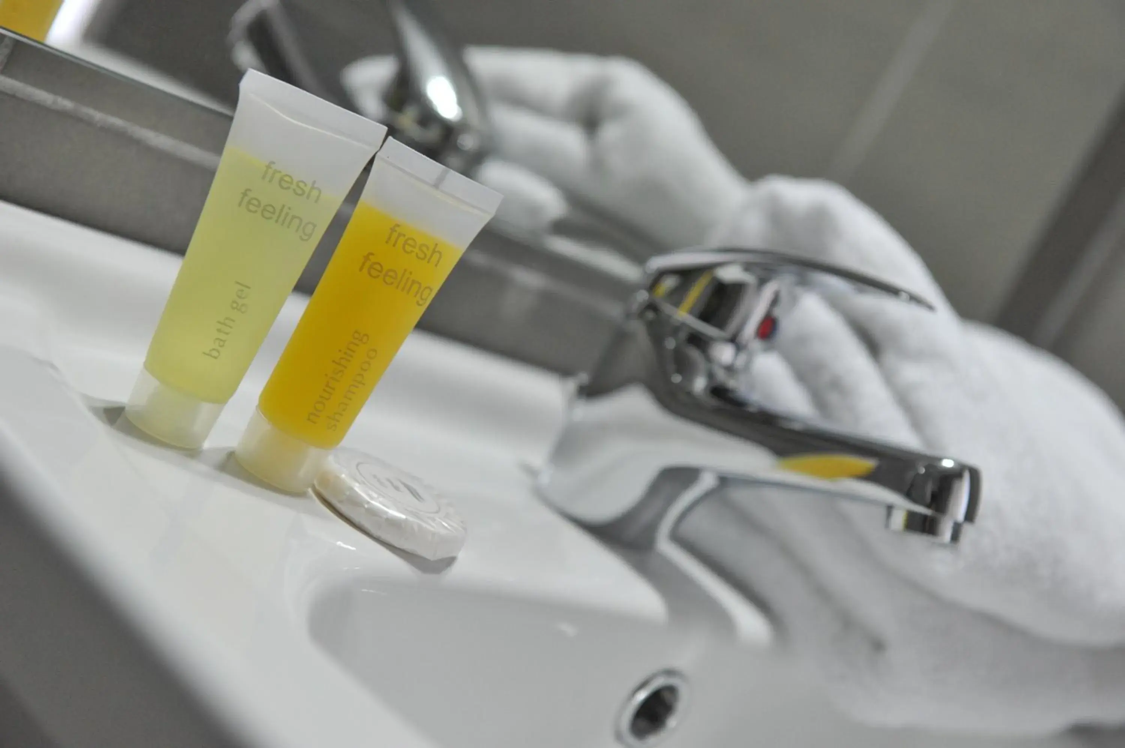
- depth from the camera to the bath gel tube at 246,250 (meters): 0.382
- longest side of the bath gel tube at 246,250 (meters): 0.095
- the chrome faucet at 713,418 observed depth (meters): 0.512
